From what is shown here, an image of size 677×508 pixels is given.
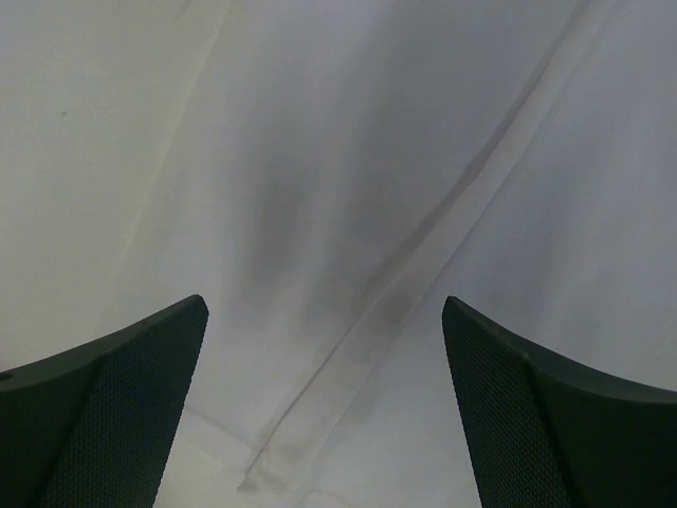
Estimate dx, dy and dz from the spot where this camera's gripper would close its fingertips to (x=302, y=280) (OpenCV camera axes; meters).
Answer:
(-0.011, -0.006, 0.047)

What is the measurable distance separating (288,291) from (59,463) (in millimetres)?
131

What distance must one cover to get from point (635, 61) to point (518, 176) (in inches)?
2.26

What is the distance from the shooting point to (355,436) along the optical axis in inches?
8.50

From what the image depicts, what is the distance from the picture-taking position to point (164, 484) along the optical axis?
24.2 cm

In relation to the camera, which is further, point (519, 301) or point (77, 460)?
point (519, 301)

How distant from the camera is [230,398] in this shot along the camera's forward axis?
220 millimetres

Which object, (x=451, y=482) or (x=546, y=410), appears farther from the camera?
(x=451, y=482)

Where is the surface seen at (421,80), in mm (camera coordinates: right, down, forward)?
(33, -71, 167)

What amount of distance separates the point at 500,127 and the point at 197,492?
25.1 cm

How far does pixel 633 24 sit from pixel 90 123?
0.228 meters

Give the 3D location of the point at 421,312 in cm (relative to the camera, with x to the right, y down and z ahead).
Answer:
(3.8, 2.5, 19.3)

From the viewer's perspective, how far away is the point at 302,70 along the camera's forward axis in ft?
0.564

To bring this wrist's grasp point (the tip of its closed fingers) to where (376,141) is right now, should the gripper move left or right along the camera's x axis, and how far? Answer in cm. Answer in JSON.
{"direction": "right", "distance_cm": 2.2}

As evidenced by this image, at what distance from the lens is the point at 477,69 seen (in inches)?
6.42

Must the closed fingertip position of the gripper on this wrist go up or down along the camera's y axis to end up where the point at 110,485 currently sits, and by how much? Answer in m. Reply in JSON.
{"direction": "down", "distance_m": 0.032}

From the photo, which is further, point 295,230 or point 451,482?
point 451,482

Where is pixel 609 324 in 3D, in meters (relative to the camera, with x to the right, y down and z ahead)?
(0.121, 0.030, 0.183)

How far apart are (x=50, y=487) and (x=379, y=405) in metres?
0.158

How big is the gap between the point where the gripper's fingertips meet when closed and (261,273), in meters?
0.058

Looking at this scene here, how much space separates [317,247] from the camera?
0.191 m

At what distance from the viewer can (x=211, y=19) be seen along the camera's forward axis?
6.74 inches

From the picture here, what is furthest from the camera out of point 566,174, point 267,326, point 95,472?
point 267,326

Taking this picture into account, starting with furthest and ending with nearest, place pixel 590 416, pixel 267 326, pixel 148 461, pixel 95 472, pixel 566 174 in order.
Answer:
pixel 267 326 > pixel 566 174 > pixel 148 461 > pixel 95 472 > pixel 590 416

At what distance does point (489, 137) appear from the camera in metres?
0.169

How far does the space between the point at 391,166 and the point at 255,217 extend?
0.066m

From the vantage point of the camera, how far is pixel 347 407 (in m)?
0.212
